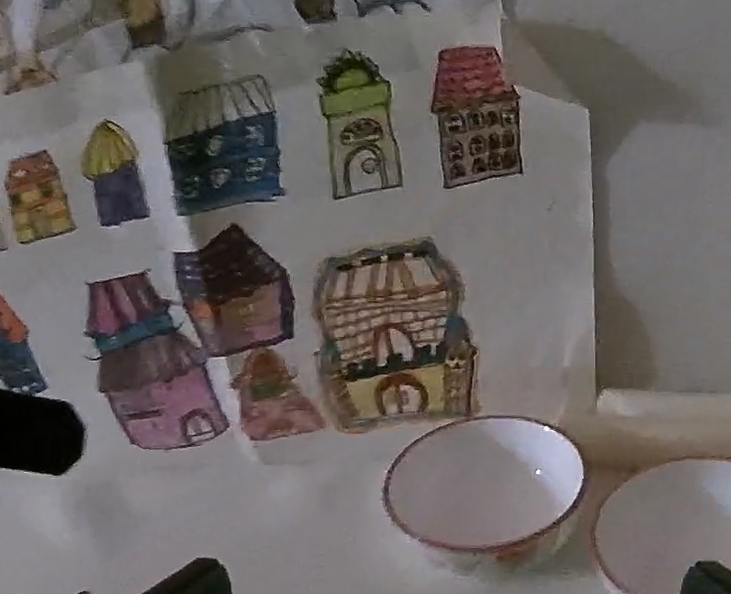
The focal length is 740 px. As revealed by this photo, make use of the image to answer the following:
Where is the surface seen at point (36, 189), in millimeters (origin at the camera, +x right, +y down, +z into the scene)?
(-176, -61, 364)

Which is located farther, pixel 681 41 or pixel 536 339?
pixel 536 339

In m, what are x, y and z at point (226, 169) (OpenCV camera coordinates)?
(-0.066, -0.061, 0.341)

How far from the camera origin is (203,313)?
37.6cm

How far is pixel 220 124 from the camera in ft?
1.088

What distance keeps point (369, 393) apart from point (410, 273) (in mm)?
69

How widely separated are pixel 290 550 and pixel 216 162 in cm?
18.7

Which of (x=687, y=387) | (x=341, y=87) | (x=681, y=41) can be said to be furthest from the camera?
(x=687, y=387)

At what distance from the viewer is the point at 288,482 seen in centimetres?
38.5

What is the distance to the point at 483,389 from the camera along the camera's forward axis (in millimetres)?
360

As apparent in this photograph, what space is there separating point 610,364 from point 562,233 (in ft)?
0.236

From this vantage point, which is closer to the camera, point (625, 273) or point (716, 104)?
point (716, 104)

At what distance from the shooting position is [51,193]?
0.364 metres

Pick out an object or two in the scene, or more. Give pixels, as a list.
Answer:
- pale stick (686,441)

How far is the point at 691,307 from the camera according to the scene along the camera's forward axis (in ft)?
1.064

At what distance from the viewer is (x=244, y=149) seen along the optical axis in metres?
0.335

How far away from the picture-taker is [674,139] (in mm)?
294

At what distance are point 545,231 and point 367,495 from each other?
0.157m
